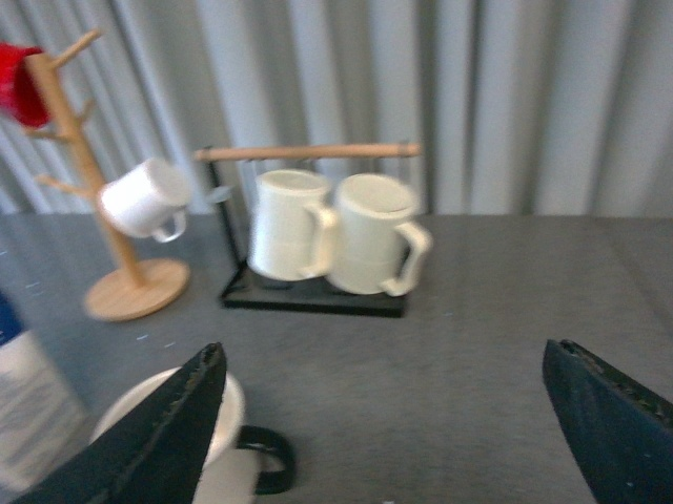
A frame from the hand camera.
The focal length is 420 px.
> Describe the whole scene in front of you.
A dark grey tabletop stands before a pale, pleated curtain. Two cream mugs sit side by side on a black rack with a wooden bar, and to the left a wooden mug tree holds a red mug and a white mug. Nearer to you are a white mug with a black handle and part of a white and blue object at the left edge, with your two dark gripper fingers at the bottom of the view.
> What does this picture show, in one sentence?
It shows your gripper's dark fingers over a grey table with several mugs, some on a wooden mug tree and some on a black rack with a wooden bar.
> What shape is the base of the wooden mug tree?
A round, flat disc
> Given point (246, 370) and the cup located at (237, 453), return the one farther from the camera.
Point (246, 370)
